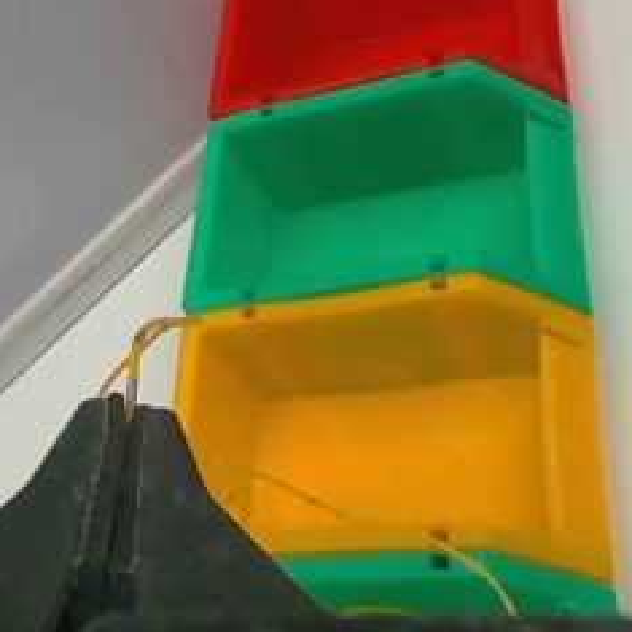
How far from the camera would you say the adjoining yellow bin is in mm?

508 millimetres.

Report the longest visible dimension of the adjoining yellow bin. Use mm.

177 millimetres.

